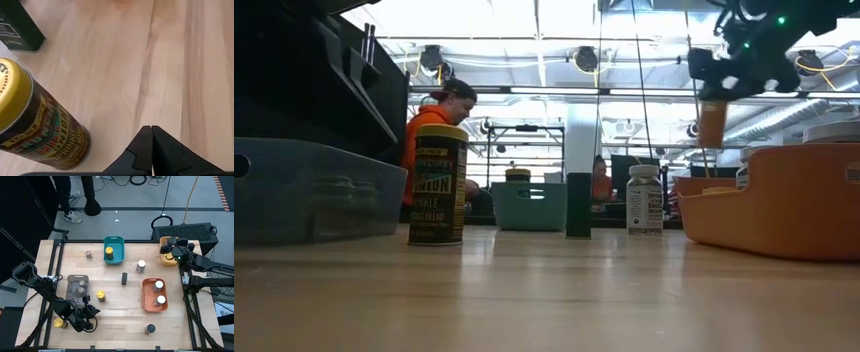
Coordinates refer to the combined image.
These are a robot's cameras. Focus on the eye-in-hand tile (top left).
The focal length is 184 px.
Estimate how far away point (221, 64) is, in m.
0.206
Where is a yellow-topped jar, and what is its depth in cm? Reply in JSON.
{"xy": [2, 108], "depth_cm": 9.1}
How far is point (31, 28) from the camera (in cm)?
24.9
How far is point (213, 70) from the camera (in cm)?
20.5
